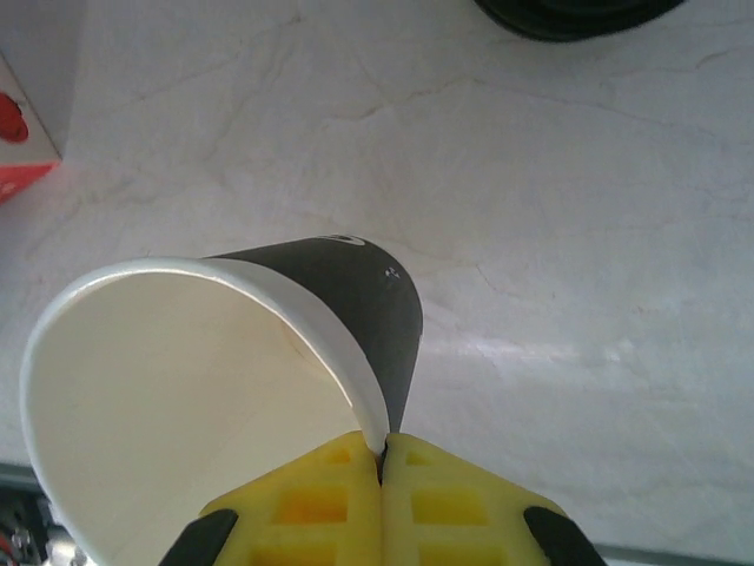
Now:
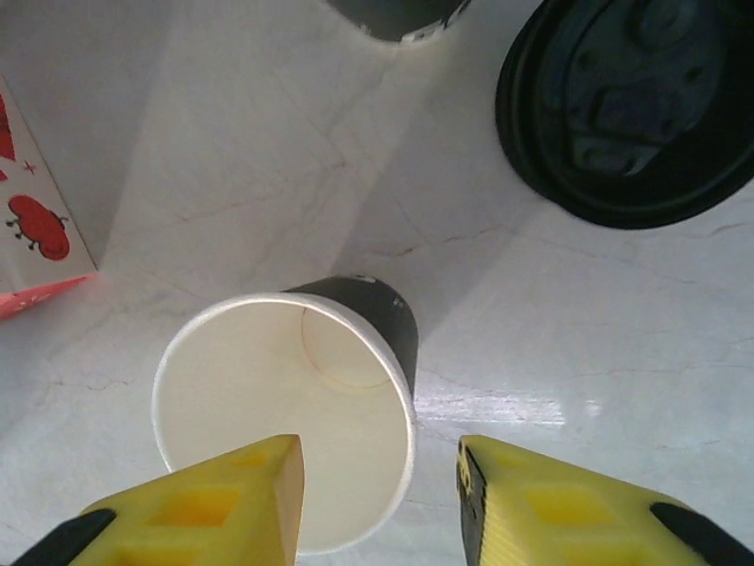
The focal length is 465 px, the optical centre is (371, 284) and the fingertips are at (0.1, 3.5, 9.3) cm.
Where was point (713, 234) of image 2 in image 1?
[698, 65]
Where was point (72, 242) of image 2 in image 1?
[30, 126]
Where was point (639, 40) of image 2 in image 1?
out of view
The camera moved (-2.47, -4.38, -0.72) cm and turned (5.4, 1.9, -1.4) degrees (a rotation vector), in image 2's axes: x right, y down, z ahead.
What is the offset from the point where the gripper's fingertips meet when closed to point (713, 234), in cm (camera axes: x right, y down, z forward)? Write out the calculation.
Same point in image 1: (698, 65)
Lens distortion: small
Corrected for the turn = (698, 65) rotated by (-5.4, -1.9, 1.4) degrees = (668, 128)
Parallax in y = 128 - 234 = -106 px
Pixels from centre = 128 - 284 = -156 px
Depth = (focal length * move down - pixels from centre * move ahead) / parallax = (465 * (-4.38) - (-156) * (-0.72)) / (-106) = (-2036.7 - 112.32) / (-106) = -2149.02 / (-106) = 20.3 cm
Right of the camera ≈ 15.1 cm
Down from the camera ≈ -2.2 cm
From the fingertips = (right, down, depth) - fingertips = (15.1, -2.2, 20.3) - (0.1, 3.5, 9.3) = (15.0, -5.7, 11.0) cm
Between the fingers? no
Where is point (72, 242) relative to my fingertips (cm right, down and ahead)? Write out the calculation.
Same point in image 1: (30, 126)
Lens distortion: small
Corrected for the turn = (30, 126) rotated by (-5.4, -1.9, 1.4) degrees = (19, 162)
Parallax in y = 162 - 242 = -80 px
Pixels from centre = 162 - 284 = -122 px
Depth = (focal length * move down - pixels from centre * move ahead) / parallax = (465 * (-4.38) - (-122) * (-0.72)) / (-80) = (-2036.7 - 87.84) / (-80) = -2124.54 / (-80) = 26.6 cm
Right of the camera ≈ -17.3 cm
Down from the camera ≈ -2.5 cm
From the fingertips = (right, down, depth) - fingertips = (-17.3, -2.5, 26.6) - (0.1, 3.5, 9.3) = (-17.4, -6.0, 17.3) cm
Between the fingers? no
